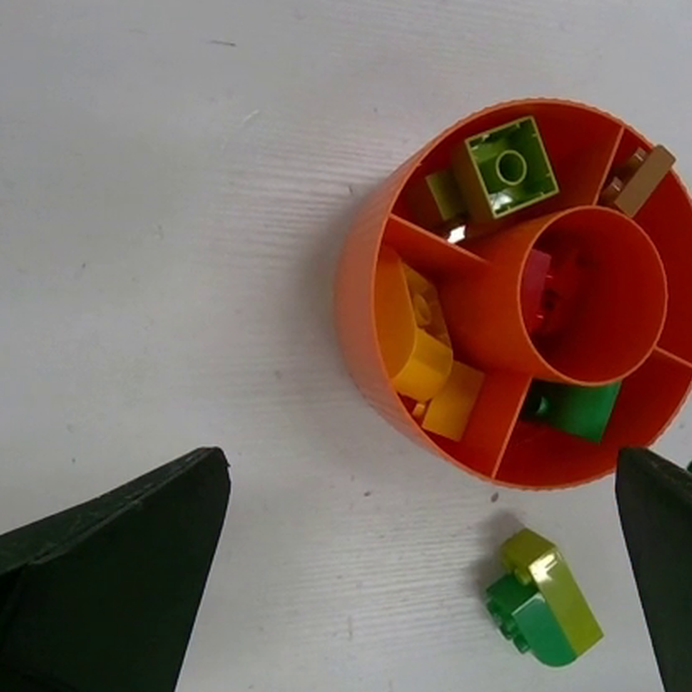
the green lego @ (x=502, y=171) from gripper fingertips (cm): 15.1
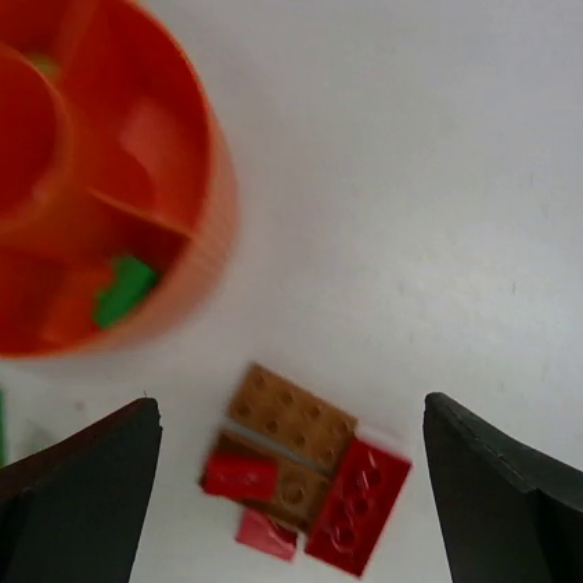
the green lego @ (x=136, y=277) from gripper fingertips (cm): 10.8
